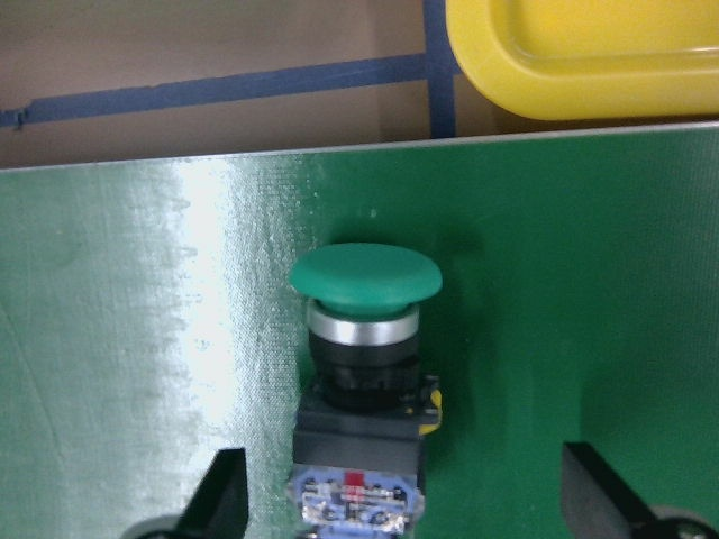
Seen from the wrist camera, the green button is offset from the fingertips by 1.3 cm left.
